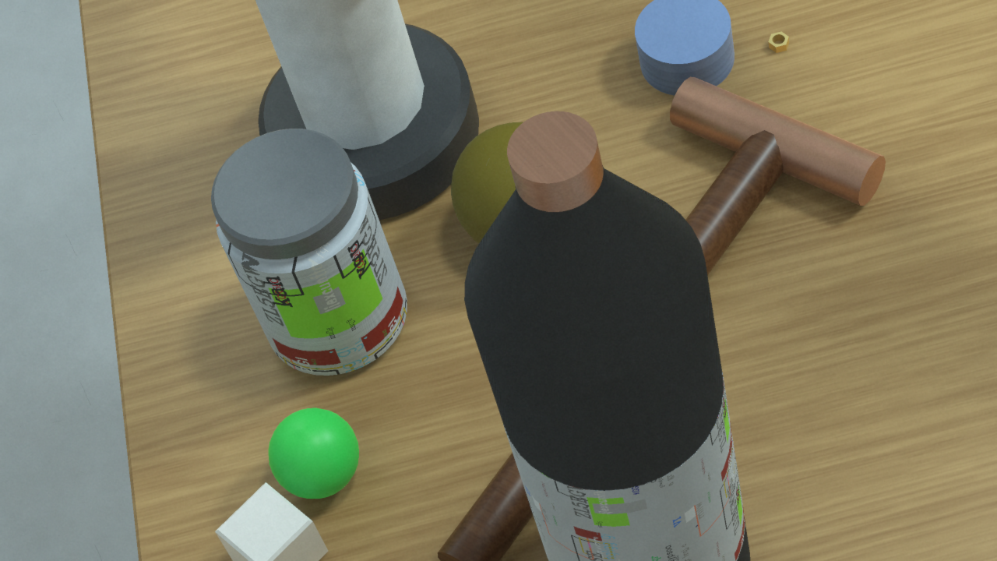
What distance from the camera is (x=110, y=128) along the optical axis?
1.130 meters

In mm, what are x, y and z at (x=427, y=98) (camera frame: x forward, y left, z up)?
(1057, 37, 94)

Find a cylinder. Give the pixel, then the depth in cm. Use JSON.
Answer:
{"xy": [684, 43], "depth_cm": 106.0}

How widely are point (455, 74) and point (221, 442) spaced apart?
0.745ft

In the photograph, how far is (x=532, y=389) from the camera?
2.374 feet

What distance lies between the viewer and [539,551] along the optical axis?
938 millimetres

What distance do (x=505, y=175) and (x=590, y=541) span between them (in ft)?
0.761

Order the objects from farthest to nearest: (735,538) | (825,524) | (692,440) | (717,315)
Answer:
1. (717,315)
2. (825,524)
3. (735,538)
4. (692,440)

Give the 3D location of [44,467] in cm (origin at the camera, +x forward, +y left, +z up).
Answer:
(208.7, 46.4, -19.1)

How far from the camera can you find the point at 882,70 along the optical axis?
3.483 ft

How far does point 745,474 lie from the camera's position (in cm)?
94.2

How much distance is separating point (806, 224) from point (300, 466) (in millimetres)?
280

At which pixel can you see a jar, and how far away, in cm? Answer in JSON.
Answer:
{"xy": [309, 251], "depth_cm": 92.8}

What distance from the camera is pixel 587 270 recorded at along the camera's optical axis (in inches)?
27.18

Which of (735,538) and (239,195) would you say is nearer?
(735,538)

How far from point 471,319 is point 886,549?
0.276 meters

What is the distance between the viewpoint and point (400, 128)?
1.046 m

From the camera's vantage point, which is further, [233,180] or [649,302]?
[233,180]

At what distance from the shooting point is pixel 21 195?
7.547 ft
